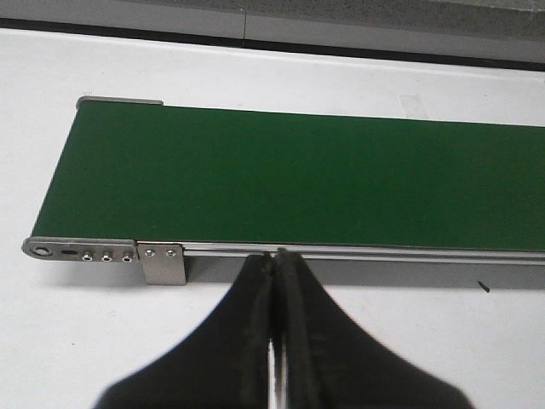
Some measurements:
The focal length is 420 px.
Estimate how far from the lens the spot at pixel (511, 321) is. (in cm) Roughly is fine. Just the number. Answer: 38
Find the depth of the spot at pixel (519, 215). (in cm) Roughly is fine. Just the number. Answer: 37
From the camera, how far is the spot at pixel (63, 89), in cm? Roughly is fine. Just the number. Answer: 50
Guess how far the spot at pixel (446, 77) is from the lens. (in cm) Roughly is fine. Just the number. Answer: 59
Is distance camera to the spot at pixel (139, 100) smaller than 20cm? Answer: no
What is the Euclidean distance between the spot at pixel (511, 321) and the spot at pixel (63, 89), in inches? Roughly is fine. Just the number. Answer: 21
